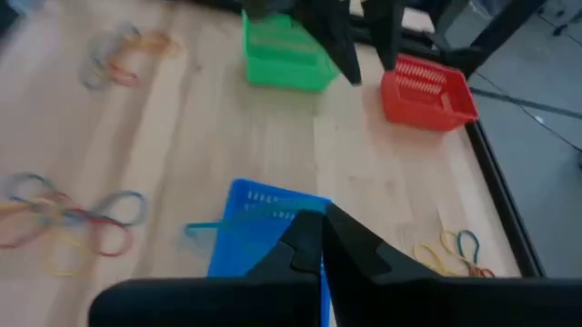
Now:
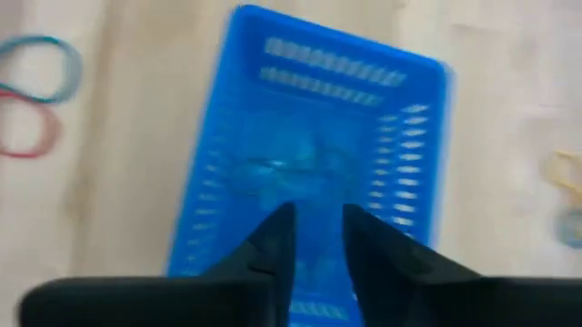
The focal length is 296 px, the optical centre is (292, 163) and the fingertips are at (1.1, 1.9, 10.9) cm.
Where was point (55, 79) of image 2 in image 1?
[134, 213]
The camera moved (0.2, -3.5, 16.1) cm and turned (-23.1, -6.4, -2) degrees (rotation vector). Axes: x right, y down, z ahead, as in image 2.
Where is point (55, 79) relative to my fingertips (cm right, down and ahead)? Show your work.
Match in image 1: (134, 213)
Lens distortion: small
Without the rotation = (134, 213) rotated by (23.1, 6.4, 2) degrees = (173, 87)
Disparity in x = 173 - 55 = 118 px
Pixels from centre = 173 - 292 = -119 px
Depth = (focal length * move right - pixels from centre * move ahead) / disparity = (296 * 0.2 - (-119) * 16.1) / 118 = (59.2 - (-1915.9)) / 118 = 1975.1 / 118 = 16.7 cm
Right of the camera ~ -13.6 cm
Down from the camera ~ -4.9 cm
Offset = (right, down, depth) - fingertips = (-13.6, -4.9, 16.7) - (1.1, 1.9, 10.9) = (-14.7, -6.8, 5.8) cm
Between the fingers? no
